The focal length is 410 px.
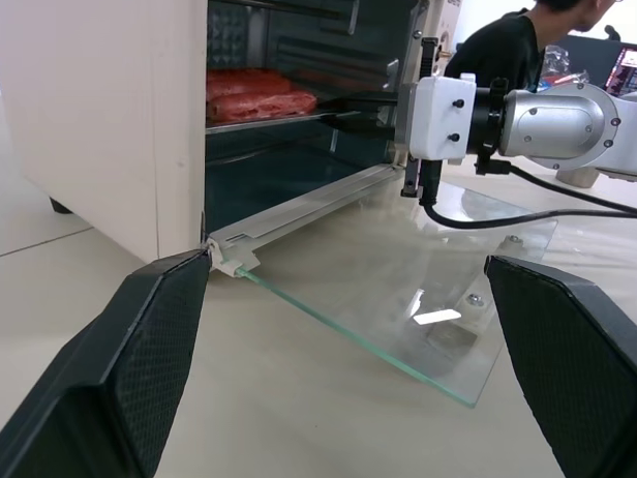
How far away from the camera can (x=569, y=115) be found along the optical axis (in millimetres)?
265

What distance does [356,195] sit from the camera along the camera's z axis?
1.006 ft

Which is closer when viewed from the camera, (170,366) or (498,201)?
(170,366)

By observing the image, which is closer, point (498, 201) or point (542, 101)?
point (542, 101)

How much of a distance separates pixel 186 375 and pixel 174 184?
0.140m

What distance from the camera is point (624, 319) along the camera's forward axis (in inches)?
2.63

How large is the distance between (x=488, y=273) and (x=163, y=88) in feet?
0.529

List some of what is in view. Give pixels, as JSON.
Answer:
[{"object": "person", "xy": [518, 48]}]

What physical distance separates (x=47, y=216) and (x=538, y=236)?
1.409ft

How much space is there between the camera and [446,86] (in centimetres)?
25.8

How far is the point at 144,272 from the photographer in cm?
7.8

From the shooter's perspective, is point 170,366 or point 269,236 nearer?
point 170,366

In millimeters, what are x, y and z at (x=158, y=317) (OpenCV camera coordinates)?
(-27, 13, 69)

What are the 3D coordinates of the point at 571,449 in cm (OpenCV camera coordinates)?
(4.3, 3.6, 6.8)

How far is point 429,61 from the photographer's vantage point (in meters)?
0.313

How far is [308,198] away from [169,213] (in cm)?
9.7

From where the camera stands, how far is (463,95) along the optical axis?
0.866ft

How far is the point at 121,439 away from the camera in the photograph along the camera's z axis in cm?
6.0
